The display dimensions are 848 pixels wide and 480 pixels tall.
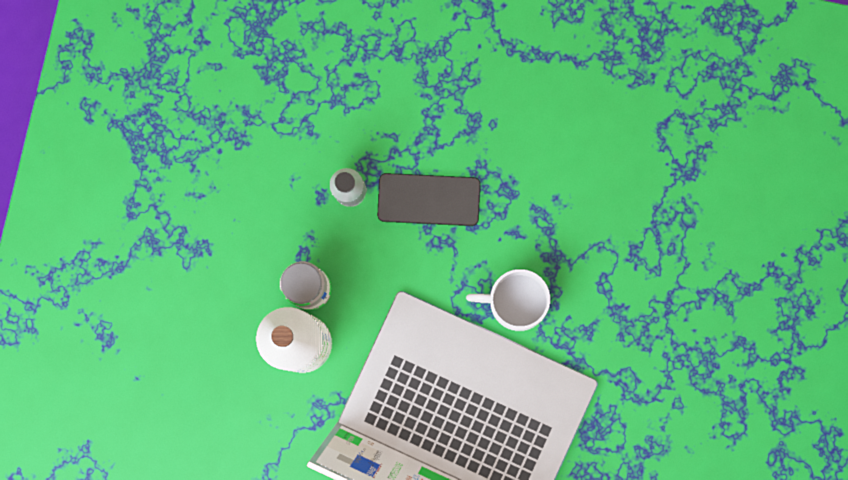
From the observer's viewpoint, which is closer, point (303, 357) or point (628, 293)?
point (303, 357)

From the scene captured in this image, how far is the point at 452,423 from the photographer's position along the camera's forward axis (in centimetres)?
310.4

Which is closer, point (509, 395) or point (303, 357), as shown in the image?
point (303, 357)

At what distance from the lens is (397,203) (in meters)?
3.140

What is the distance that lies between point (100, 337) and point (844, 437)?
114.1cm

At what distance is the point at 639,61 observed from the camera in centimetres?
315.3

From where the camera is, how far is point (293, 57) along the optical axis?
3173 millimetres

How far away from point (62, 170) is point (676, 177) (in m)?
0.945

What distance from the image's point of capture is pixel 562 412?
10.174ft

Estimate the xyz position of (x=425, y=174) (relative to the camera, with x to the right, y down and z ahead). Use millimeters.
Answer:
(2, -101, 3150)

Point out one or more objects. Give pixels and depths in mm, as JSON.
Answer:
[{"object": "phone", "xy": [428, 199], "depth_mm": 3139}, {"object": "laptop", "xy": [453, 405], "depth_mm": 3108}]

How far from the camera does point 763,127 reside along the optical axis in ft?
10.294

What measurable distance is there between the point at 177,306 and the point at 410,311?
358mm

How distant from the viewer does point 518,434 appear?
10.169ft

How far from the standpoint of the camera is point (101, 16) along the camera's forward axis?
3189mm

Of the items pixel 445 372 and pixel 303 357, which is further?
pixel 445 372

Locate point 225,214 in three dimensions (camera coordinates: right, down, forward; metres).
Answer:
(-0.305, -0.039, 3.156)

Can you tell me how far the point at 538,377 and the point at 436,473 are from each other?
0.212 metres
